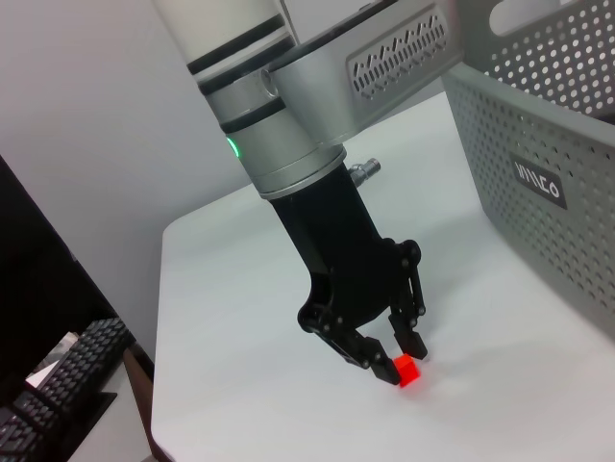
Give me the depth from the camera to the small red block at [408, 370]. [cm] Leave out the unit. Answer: 39.1
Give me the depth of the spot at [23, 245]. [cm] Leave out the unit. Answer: 84.4
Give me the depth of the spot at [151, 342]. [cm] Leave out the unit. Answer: 90.0
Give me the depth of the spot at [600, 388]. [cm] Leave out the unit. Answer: 34.1
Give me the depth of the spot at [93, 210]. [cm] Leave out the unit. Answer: 79.9
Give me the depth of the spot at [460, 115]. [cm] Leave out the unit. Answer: 44.0
